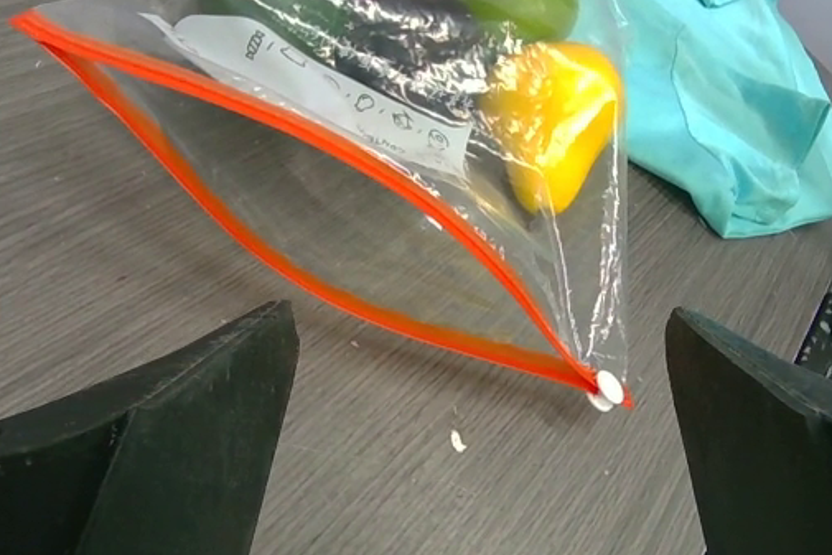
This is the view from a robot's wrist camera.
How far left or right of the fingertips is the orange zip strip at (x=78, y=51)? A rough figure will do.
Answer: 12 cm to the left
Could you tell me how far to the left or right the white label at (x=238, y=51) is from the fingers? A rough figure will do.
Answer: 9 cm to the left
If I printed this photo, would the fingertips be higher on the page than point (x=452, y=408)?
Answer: yes
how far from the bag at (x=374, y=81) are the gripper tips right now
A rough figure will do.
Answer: 16 cm
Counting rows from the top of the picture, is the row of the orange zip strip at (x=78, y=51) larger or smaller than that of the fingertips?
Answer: smaller
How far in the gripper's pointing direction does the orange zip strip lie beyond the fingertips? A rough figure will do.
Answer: 8 cm
